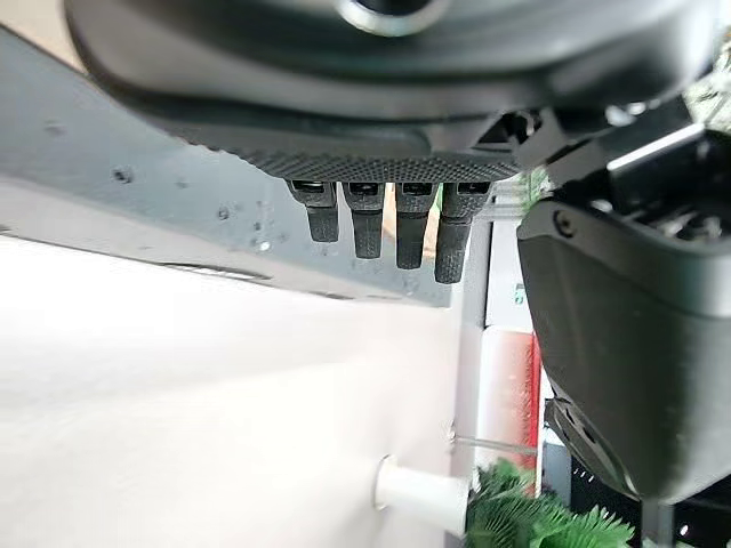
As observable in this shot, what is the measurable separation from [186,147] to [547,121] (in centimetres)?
26.2

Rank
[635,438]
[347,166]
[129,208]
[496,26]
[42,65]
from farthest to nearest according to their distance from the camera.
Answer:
[129,208]
[42,65]
[347,166]
[635,438]
[496,26]

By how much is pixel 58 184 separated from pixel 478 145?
0.764ft

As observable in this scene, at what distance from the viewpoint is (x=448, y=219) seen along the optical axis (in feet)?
0.488

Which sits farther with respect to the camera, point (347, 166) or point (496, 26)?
point (347, 166)

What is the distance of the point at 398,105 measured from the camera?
0.175 ft

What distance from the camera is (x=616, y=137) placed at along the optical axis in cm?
5.4

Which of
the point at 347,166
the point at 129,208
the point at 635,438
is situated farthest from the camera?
the point at 129,208

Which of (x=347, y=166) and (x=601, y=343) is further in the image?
(x=347, y=166)

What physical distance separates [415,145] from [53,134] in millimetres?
223

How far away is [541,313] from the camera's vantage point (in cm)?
7.7

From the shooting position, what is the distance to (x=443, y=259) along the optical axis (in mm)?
168

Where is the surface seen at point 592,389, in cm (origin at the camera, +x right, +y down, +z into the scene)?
(4.3, 2.2, 7.1)

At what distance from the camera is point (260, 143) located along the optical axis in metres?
0.063

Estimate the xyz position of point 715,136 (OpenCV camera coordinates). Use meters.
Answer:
(0.052, -0.023, 0.054)

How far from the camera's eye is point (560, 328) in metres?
0.074

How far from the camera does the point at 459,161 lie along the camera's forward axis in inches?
3.18

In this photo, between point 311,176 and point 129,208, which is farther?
point 129,208

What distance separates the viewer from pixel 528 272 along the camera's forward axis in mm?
77

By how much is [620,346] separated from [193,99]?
0.082m

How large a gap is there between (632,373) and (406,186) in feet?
0.265

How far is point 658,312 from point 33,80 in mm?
260

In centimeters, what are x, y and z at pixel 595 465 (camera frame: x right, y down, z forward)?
(5.1, 4.3, 8.3)
